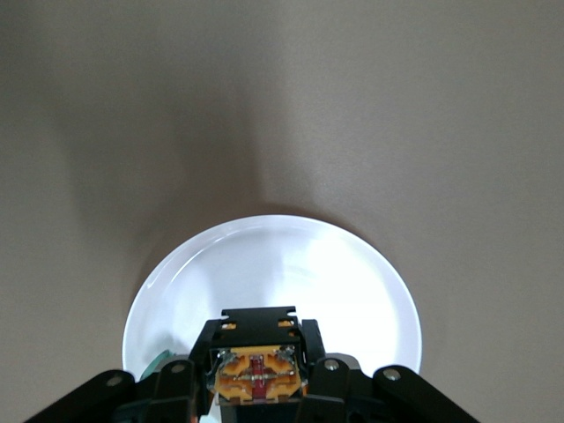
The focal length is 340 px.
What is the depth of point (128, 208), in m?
0.206
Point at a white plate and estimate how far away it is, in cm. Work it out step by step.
Pixel: (304, 263)
Opposite edges: (136, 297), (409, 293)
Span in the image = sqrt((409 - 136)^2 + (297 - 293)^2) = 273 px
True span ≈ 16.6 cm
Distance = focal length * true span / span in the image = 340 * 16.6 / 273 = 20.7 cm
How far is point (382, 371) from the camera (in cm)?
11.0
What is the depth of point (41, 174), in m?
0.199
